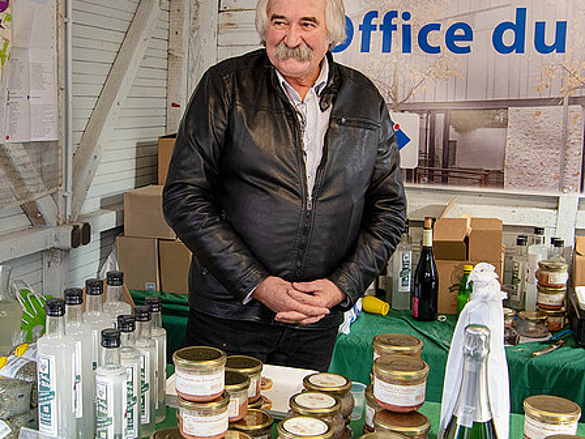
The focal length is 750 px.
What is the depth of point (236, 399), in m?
1.49
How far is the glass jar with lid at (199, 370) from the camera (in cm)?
139.6
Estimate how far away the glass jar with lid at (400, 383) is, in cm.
144.8
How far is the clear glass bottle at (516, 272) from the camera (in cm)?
365.6
